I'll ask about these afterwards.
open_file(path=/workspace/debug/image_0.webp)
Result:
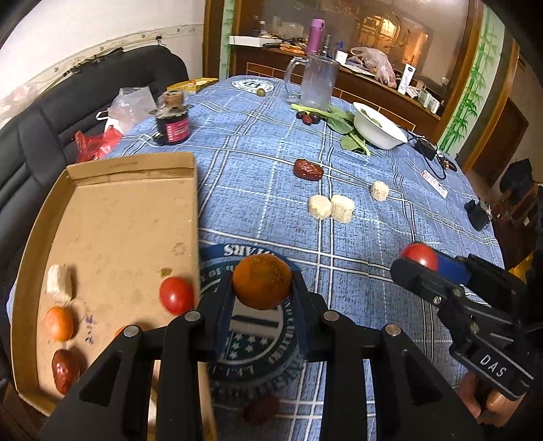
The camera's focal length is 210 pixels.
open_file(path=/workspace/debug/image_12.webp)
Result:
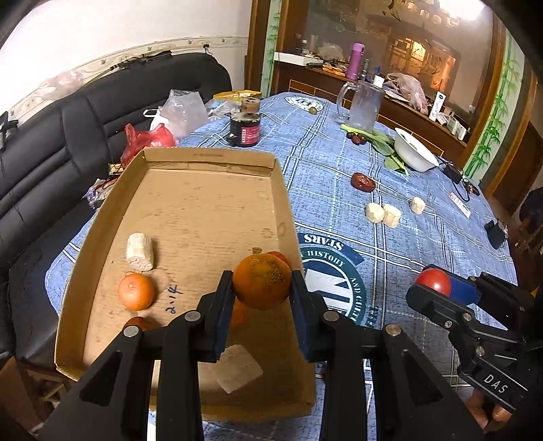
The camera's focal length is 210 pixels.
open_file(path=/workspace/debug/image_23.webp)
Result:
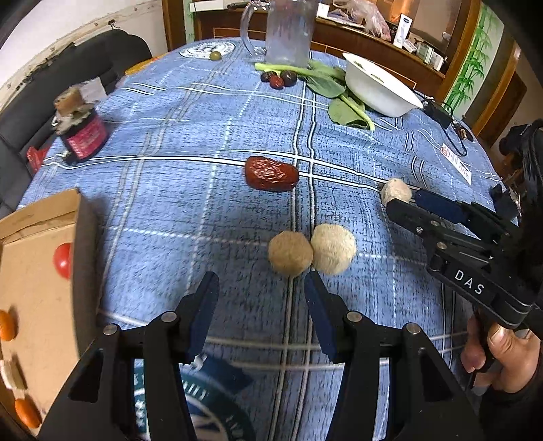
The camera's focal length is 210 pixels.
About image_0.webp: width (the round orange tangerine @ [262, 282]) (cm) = 3.1
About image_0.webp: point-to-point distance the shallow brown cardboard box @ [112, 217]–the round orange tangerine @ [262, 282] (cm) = 20.7
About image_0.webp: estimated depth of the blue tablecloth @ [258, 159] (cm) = 29.7
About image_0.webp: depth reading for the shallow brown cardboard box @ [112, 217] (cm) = 20.2
